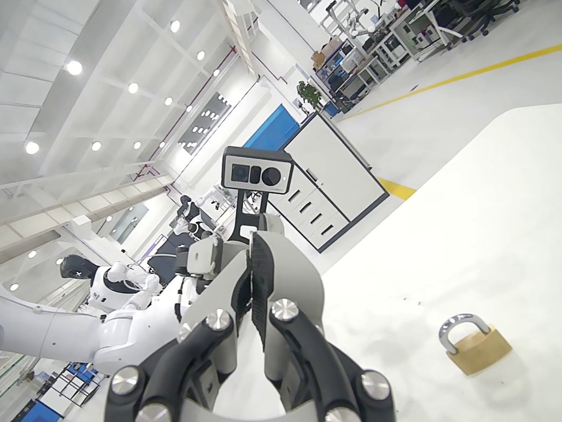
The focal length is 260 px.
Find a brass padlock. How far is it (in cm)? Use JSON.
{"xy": [485, 346], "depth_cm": 20.6}
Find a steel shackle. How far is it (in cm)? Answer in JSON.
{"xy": [459, 318], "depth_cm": 21.3}
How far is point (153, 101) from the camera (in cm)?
513.6
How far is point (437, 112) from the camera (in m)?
2.45
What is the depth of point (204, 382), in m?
0.08
